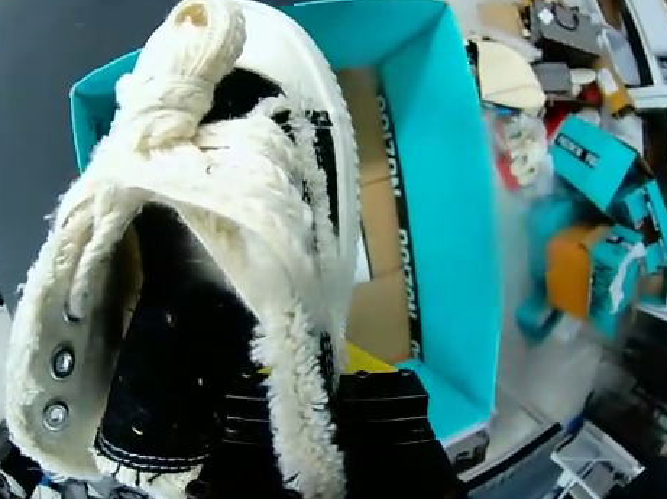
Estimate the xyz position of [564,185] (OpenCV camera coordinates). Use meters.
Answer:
(1.053, -0.272, 1.075)

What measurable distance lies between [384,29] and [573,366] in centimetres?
250.1

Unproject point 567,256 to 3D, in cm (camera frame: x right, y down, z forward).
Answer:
(92.1, 4.2, 94.6)

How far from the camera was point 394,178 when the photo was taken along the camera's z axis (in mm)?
329

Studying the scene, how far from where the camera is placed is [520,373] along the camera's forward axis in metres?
1.479

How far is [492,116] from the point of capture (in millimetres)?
1084

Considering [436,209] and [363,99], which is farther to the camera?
[363,99]

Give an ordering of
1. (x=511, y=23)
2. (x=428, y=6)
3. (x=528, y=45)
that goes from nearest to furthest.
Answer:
1. (x=428, y=6)
2. (x=528, y=45)
3. (x=511, y=23)

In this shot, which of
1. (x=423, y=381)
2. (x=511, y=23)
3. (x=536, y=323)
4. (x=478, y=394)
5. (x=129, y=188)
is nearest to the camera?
(x=129, y=188)

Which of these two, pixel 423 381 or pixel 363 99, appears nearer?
pixel 363 99

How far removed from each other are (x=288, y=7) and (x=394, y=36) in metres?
0.113

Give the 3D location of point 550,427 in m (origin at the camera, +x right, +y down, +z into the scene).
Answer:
(0.742, 0.624, 0.717)

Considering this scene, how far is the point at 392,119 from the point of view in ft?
0.981

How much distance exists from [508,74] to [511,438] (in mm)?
1439

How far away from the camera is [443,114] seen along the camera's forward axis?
0.748 ft

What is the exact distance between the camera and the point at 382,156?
0.334m

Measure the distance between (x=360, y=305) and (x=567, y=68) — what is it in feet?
4.929

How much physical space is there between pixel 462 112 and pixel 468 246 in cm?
11.5

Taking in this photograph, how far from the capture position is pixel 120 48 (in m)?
0.245

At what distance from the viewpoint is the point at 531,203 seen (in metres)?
1.196

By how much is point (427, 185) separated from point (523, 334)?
1552 mm

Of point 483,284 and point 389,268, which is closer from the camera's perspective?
point 483,284

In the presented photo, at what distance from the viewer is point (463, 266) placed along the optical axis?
264 millimetres
